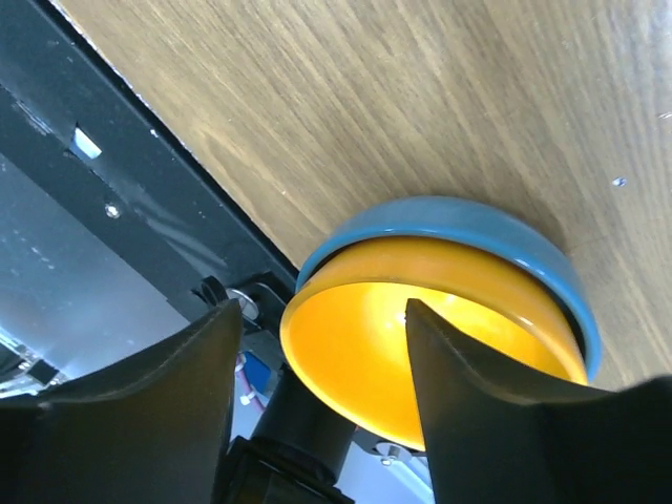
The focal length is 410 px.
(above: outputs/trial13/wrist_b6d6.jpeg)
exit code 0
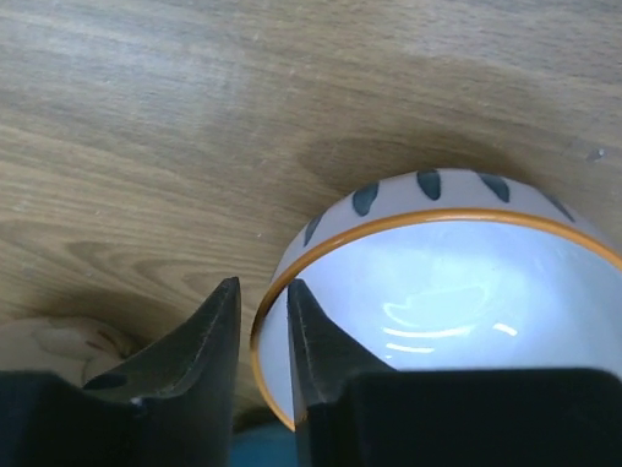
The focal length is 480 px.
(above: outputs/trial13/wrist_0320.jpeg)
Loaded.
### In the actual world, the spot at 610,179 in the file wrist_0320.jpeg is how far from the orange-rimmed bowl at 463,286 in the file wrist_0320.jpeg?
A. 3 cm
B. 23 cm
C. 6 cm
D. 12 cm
C

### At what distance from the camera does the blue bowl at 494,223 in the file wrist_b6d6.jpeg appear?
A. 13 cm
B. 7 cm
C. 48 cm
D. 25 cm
A

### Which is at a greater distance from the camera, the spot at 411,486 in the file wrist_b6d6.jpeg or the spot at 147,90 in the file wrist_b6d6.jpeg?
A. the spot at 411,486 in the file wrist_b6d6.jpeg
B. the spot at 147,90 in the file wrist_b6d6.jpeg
A

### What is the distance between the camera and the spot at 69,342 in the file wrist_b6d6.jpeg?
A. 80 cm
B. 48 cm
B

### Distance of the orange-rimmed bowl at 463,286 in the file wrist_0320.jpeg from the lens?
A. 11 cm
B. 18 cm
B

